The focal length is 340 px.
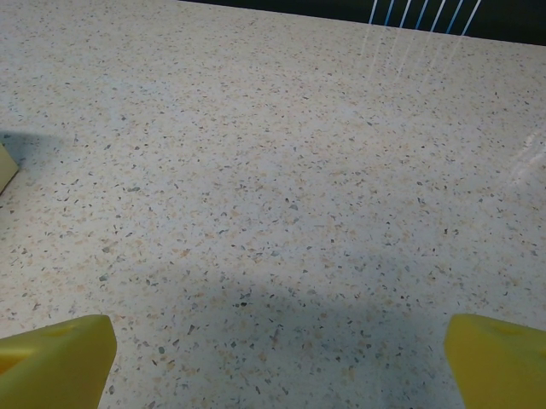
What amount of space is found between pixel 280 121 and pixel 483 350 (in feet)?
0.701

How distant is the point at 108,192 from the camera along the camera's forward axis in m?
0.208

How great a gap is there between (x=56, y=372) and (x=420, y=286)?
0.168 m

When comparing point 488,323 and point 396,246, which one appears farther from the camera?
point 396,246

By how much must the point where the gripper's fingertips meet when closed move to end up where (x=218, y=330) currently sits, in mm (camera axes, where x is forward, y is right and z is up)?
(68, -28, -25)

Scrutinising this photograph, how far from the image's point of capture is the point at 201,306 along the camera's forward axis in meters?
0.168

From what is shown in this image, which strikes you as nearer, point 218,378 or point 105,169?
point 218,378

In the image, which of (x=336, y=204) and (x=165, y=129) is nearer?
(x=336, y=204)

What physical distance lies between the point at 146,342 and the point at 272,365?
0.197 feet

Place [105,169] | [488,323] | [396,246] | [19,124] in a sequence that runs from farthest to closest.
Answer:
1. [19,124]
2. [105,169]
3. [396,246]
4. [488,323]

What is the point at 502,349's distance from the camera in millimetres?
72

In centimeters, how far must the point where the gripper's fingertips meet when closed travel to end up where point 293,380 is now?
7.2

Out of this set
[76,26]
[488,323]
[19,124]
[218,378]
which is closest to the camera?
[488,323]

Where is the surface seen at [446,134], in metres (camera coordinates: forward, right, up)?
(0.264, 0.137, 0.059)

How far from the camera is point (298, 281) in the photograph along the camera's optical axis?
0.588ft

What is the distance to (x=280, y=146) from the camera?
243mm

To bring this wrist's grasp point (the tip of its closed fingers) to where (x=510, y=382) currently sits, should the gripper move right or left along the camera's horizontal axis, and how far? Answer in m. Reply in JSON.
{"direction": "right", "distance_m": 0.048}

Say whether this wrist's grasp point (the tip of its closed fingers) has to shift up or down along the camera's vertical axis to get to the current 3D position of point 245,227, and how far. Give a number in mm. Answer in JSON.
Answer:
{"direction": "up", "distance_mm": 23}

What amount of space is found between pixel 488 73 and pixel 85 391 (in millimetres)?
399

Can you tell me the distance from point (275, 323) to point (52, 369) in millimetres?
108

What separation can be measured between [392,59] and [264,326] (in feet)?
0.966

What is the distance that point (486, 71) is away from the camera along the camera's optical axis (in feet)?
1.084

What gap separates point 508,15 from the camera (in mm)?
374

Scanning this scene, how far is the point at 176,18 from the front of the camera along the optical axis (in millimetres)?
358

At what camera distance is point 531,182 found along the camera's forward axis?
0.236 meters

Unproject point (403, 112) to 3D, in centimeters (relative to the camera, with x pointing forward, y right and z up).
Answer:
(27.9, 10.8, 8.0)

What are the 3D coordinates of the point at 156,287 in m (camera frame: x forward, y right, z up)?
(0.172, -0.061, -0.041)
